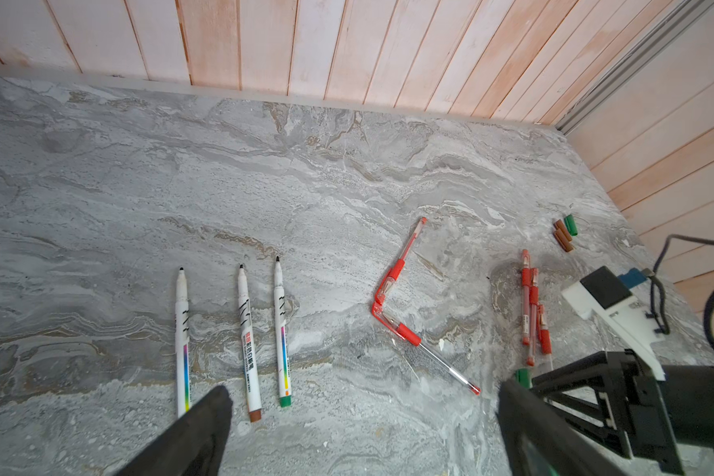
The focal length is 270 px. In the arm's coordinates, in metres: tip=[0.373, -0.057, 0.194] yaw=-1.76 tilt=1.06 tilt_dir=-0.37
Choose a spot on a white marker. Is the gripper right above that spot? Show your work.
White marker: pixel (181, 298)
Spot straight below the gripper: (297, 415)
Offset right in the image ≈ -0.114 m
Offset up in the image ≈ 0.084 m
Image right, in the arm's axes = (cos(yaw), sin(yaw)) = (cos(-1.76), sin(-1.76)) = (-0.188, -0.982)
Image up, in the arm's axes = (-sin(yaw), cos(yaw)) = (0.982, -0.188)
Move = offset right · image right + offset up · image up = -0.114 · (-0.188, -0.982) + 0.084 · (0.982, -0.188) = (0.104, 0.096) m
Target = tip + move = (0.373, -0.057) + (0.104, 0.096) = (0.477, 0.039) m
Distance to move = √(0.104² + 0.096²) = 0.142 m
Lined up (within 0.02 m)? 0.142 ≥ 0.02, so no
